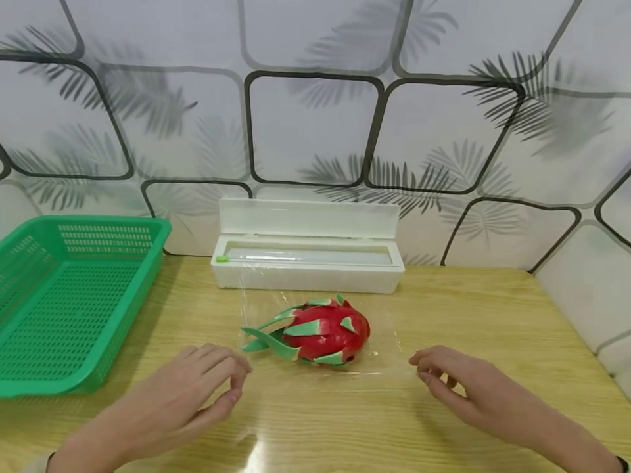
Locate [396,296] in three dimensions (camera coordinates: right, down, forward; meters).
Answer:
(0.149, 0.123, 0.597)

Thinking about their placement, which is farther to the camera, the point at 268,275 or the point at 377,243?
the point at 377,243

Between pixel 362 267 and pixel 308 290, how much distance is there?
10.6cm

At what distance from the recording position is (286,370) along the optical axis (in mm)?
469

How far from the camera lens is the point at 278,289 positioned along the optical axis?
0.542m

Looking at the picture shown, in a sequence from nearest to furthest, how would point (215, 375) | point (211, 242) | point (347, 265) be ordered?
point (215, 375), point (347, 265), point (211, 242)

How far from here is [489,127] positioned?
482 mm

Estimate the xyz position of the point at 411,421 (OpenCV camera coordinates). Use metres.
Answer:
(0.128, 0.276, 0.432)

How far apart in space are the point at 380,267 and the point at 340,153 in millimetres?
229

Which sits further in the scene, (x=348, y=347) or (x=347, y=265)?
(x=347, y=265)

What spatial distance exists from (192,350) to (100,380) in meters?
0.179

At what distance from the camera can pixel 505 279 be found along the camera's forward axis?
2.176 ft

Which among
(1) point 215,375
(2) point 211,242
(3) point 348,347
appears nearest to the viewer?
(1) point 215,375

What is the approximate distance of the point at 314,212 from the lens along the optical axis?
1.960 ft

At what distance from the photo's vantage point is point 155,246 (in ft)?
1.712

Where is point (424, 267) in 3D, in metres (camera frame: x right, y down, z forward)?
(0.228, 0.072, 0.675)

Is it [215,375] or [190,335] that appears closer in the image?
[215,375]

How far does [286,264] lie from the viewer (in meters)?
0.546

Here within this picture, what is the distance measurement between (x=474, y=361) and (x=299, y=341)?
215 mm

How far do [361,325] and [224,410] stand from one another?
0.223 meters

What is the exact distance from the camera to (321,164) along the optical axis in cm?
52.9

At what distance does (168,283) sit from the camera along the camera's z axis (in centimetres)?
58.6

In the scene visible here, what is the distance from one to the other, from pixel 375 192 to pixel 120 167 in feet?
1.431
